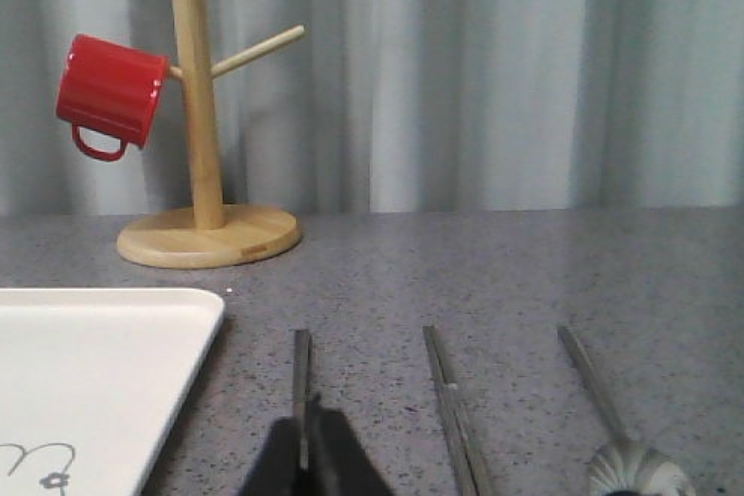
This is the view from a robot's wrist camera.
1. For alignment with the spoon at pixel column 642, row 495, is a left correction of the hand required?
no
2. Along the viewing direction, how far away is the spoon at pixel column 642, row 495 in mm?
275mm
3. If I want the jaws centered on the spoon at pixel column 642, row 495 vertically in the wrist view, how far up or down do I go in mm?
down by 105mm
